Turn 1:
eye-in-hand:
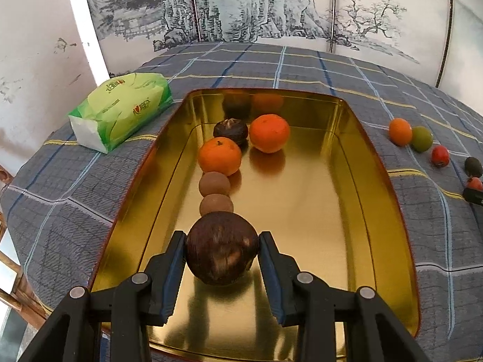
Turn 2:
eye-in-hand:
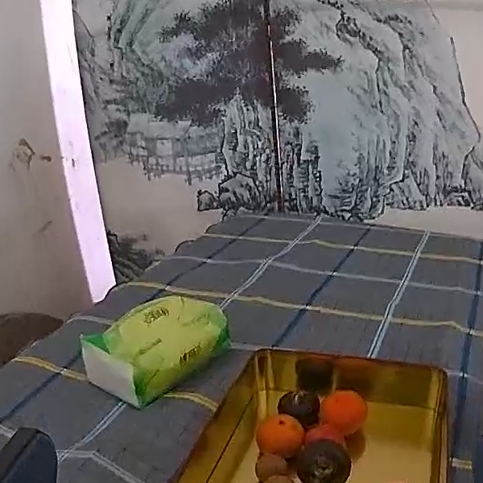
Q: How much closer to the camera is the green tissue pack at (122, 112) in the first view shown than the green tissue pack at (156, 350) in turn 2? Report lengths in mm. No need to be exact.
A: 230 millimeters.
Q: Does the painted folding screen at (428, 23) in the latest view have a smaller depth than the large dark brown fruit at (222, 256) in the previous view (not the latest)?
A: No.
